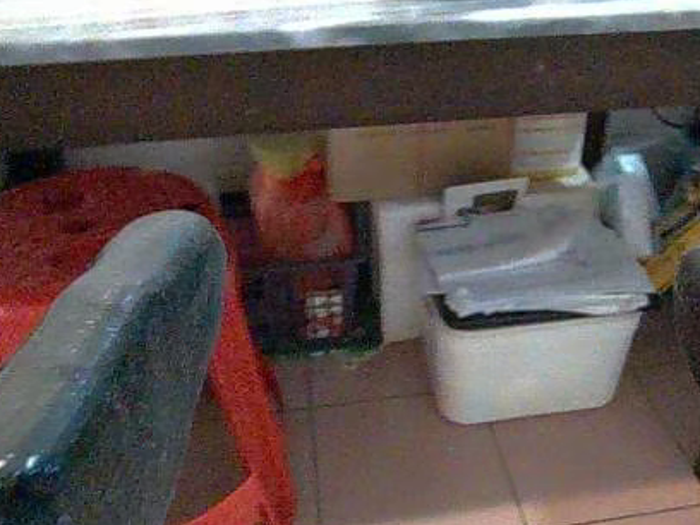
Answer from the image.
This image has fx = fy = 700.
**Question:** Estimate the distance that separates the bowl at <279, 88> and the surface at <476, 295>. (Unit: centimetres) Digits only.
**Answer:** No bowl in view

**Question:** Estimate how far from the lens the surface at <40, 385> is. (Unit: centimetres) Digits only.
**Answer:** 6.5

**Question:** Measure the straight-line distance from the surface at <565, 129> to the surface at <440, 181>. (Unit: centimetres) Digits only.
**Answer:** 23.2

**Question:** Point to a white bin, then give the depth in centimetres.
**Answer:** <527, 321>, 98.2cm

